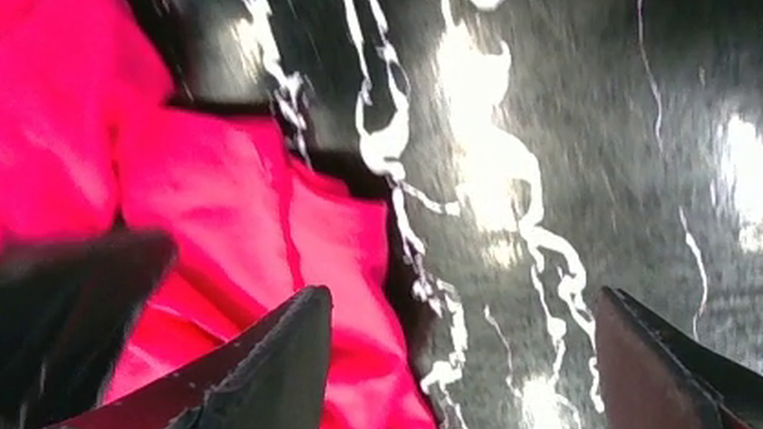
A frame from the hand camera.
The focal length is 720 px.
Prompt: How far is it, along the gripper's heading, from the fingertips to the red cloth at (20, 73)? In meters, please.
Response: 0.136 m ahead.

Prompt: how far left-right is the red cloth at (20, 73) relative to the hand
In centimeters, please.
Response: Approximately 17.1 cm to the left.

